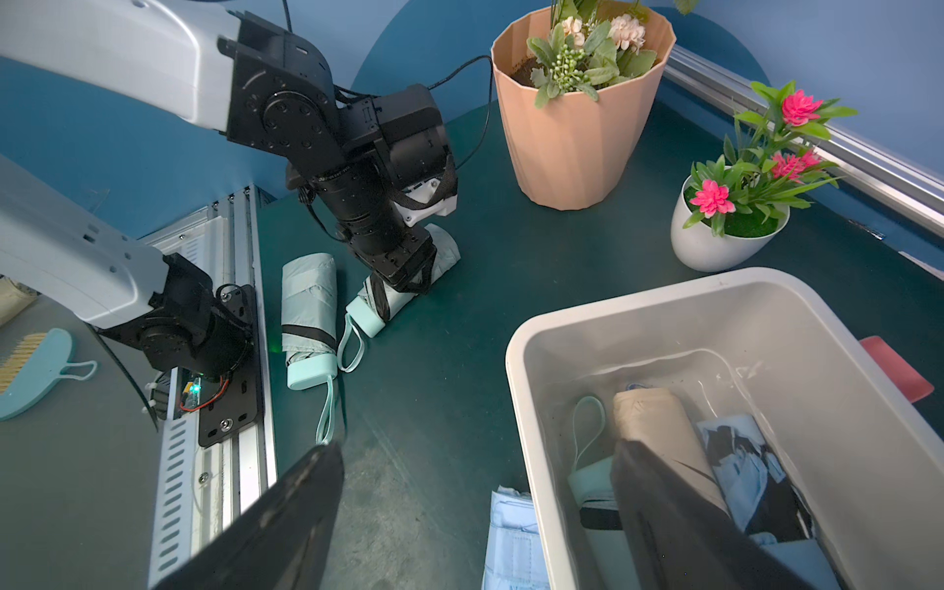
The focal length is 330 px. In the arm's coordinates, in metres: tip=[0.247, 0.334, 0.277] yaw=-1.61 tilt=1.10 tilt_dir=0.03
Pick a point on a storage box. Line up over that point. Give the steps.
Storage box: pixel (735, 339)
Going straight down, the gripper lands at: (514, 519)
Offset right in the image ≈ 0.199 m
Offset up in the image ≈ 0.120 m
Image right, in the arm's axes = (cos(yaw), sin(yaw)) = (cos(-1.61), sin(-1.61)) = (-0.039, -0.999)
Image up, in the arm's axes = (-sin(yaw), cos(yaw)) = (0.999, -0.039)
Move = offset right * image right + offset up * image up = 0.199 * (-0.039, -0.999) + 0.120 * (0.999, -0.039) = (0.112, -0.203) m
New position = tip + move = (0.247, 0.334) + (0.112, -0.203) = (0.359, 0.131) m
Length of the move = sqrt(0.112^2 + (-0.203)^2) = 0.232 m
Already lined up (within 0.02 m)? 0.232 >= 0.02, so no
